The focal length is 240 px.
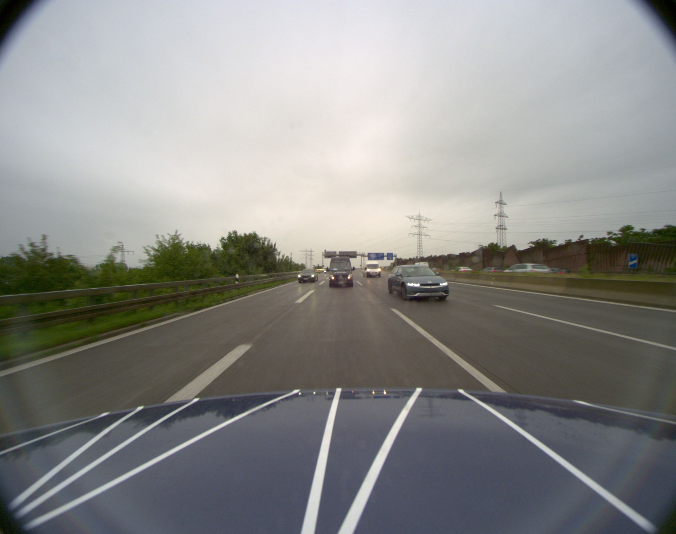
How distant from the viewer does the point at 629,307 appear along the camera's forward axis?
8.26 metres

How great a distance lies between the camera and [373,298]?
12423 millimetres

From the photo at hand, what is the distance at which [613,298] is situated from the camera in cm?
908

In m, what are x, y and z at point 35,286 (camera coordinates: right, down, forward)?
(-15.90, 0.88, 12.42)

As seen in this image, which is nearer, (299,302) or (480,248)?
(299,302)

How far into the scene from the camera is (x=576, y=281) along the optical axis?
10.6 metres

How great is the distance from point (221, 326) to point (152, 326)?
2.11m

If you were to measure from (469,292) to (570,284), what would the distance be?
4219mm

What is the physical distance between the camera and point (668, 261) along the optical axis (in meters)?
22.9

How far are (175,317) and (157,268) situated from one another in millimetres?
11675

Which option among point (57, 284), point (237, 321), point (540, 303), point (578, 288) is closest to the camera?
point (237, 321)

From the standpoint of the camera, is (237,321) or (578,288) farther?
(578,288)

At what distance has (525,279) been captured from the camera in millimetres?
13555

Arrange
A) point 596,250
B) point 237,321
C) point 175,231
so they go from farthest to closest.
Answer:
1. point 596,250
2. point 175,231
3. point 237,321

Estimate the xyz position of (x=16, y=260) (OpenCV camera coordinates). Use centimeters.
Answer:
(-1757, -49, 1292)

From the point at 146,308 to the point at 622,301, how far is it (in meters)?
16.7

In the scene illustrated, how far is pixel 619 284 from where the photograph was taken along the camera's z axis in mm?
8925

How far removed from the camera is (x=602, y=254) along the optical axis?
94.6 feet

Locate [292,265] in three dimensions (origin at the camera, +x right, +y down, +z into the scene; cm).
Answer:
(-1196, -108, 6089)

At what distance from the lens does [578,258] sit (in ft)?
103

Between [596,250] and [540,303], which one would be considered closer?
[540,303]

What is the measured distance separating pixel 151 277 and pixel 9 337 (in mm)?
13751

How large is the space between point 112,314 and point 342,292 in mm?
11252
